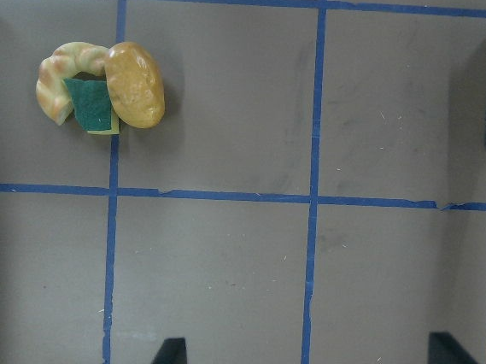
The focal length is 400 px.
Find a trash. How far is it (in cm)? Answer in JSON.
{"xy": [102, 90], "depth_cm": 45.1}
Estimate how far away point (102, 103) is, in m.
0.45
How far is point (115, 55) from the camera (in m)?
0.43
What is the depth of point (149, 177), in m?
0.48
